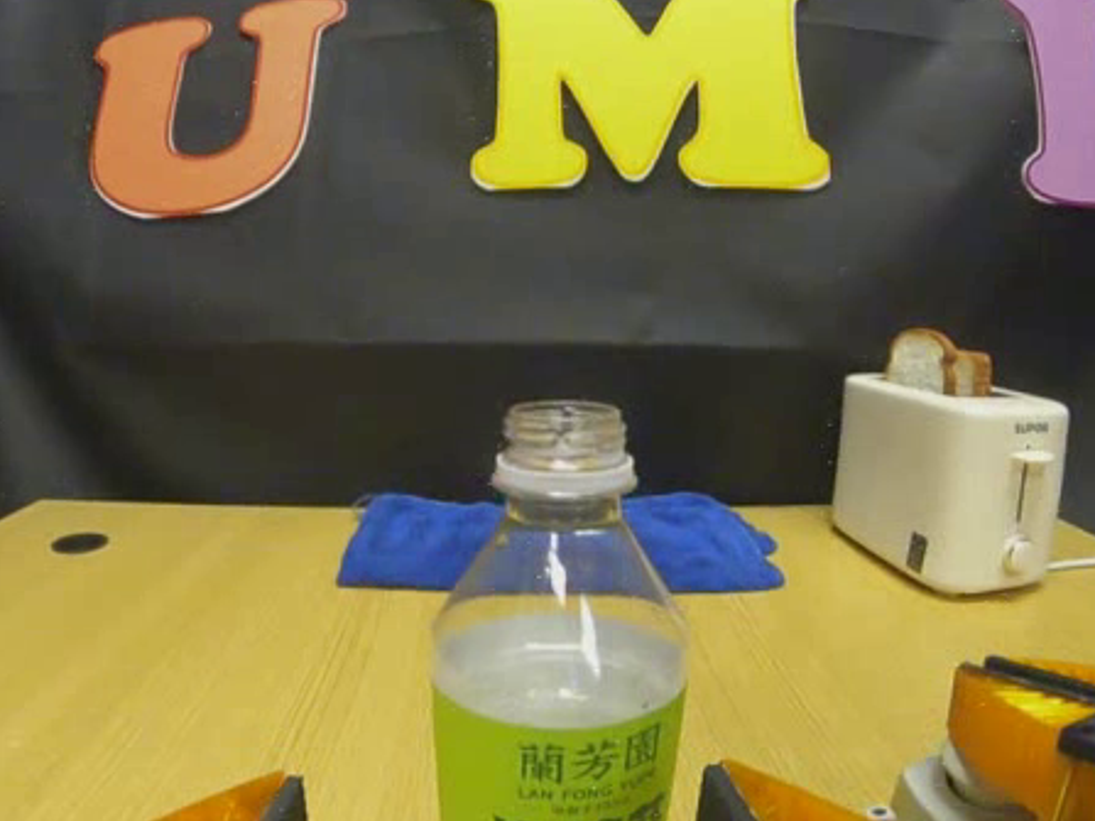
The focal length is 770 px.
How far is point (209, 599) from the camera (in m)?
0.49
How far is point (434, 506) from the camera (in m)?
0.66
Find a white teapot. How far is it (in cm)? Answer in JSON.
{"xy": [939, 802], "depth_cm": 19.6}
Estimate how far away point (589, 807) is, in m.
0.15
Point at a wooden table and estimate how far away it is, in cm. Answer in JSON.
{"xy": [30, 697], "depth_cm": 34.4}
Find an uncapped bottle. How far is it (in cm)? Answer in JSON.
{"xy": [554, 721], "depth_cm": 14.5}
